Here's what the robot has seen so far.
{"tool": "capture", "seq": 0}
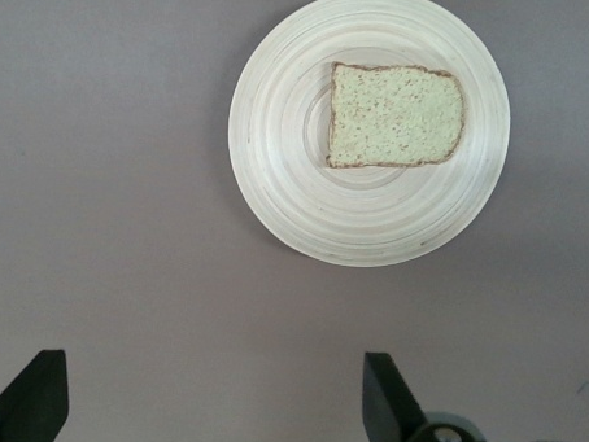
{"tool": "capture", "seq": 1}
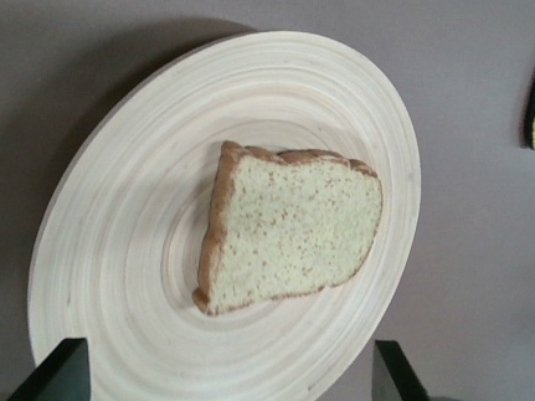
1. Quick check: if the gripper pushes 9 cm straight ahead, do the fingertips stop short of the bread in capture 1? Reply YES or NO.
YES.
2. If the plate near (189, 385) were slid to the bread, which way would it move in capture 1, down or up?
Up.
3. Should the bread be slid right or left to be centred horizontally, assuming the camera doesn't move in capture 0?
Left.
